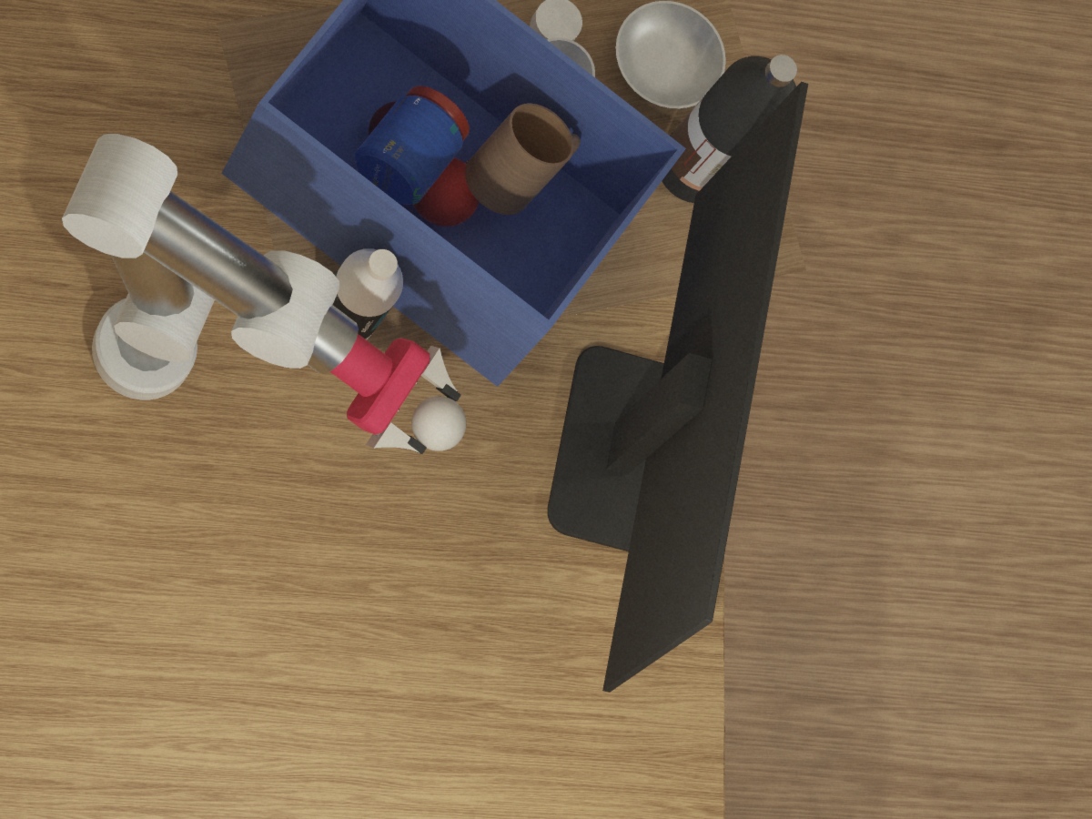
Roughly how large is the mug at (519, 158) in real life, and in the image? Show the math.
Actual size ≈ 12.5 cm
Opposite edges: (479, 202), (557, 117)
Size in pixels = sqrt((557 - 479)^2 + (202 - 117)^2) = 115 px
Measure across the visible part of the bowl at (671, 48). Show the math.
Actual size ≈ 12.2 cm
Opposite edges: (635, 91), (701, 14)
Size in pixels = sqrt((701 - 635)^2 + (91 - 14)^2) = 101 px
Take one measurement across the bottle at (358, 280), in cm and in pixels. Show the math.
Actual size ≈ 6.8 cm
Opposite edges: (340, 267), (392, 306)
Size in pixels = sqrt((392 - 340)^2 + (306 - 267)^2) = 65 px
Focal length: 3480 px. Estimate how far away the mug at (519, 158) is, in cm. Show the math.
Depth = focal length * actual size / size in pixels = 3480 * 12.5 / 115 = 378.3 cm
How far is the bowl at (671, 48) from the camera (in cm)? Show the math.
Depth = focal length * actual size / size in pixels = 3480 * 12.2 / 101 = 420.4 cm
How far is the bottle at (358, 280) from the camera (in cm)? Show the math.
Depth = focal length * actual size / size in pixels = 3480 * 6.8 / 65 = 364.1 cm
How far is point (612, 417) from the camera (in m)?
3.816
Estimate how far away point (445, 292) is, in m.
3.681
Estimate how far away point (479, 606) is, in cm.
372.7
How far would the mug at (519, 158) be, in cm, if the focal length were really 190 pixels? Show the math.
Depth = focal length * actual size / size in pixels = 190 * 12.5 / 115 = 20.7 cm
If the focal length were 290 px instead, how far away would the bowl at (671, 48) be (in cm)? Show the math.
Depth = focal length * actual size / size in pixels = 290 * 12.2 / 101 = 35.0 cm
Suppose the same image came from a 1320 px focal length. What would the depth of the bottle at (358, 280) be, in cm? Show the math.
Depth = focal length * actual size / size in pixels = 1320 * 6.8 / 65 = 138.1 cm
